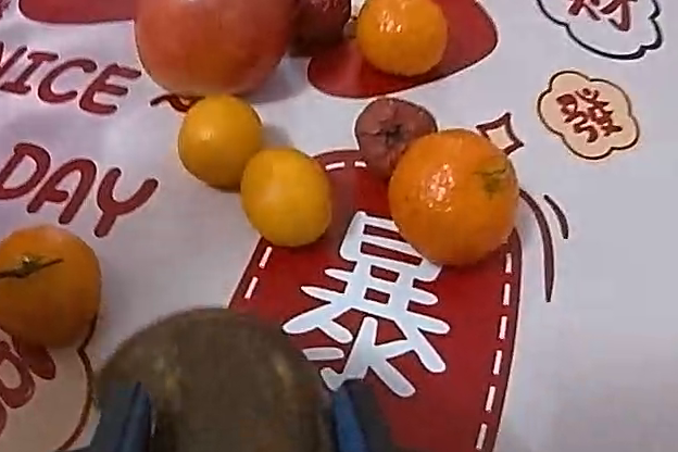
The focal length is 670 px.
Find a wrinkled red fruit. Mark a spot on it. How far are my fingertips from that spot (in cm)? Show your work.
Where the fingertips would meet: at (245, 407), depth ≈ 12.9 cm
Wrinkled red fruit: at (386, 126), depth ≈ 23.6 cm
Ahead = object depth - fingertip depth = 23.6 - 12.9 = 10.7 cm
Right of the fingertips ≈ 5.2 cm
Down from the fingertips ≈ -7.2 cm
Distance = sqrt(ahead^2 + right^2 + down^2) = sqrt(10.7^2 + 5.2^2 + (-7.2)^2) = 13.9 cm
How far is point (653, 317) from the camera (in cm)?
20.7
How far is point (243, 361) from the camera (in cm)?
11.1
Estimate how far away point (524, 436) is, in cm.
18.9
